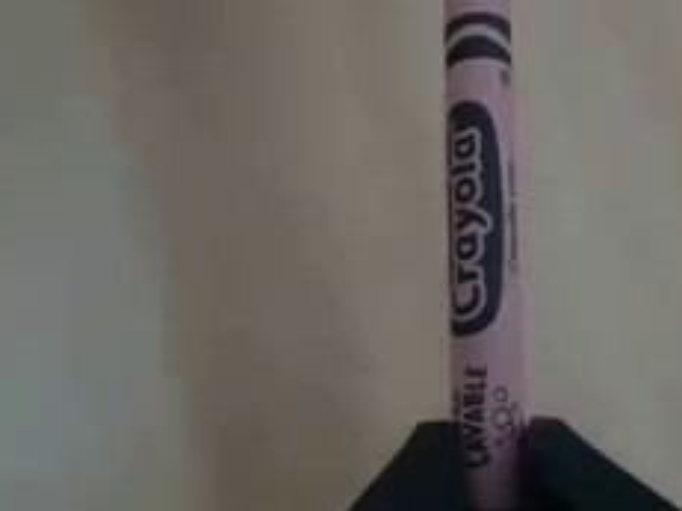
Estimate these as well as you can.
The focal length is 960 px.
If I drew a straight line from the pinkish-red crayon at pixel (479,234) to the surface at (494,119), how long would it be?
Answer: 0.015 m.
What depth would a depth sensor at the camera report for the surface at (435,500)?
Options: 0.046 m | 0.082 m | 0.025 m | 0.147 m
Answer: 0.082 m
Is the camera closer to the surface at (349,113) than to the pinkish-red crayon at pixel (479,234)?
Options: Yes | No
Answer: No
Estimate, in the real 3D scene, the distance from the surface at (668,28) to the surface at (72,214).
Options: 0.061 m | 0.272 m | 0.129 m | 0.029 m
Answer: 0.129 m
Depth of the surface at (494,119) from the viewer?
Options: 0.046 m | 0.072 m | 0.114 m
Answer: 0.114 m
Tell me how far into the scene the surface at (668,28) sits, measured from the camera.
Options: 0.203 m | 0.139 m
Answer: 0.203 m
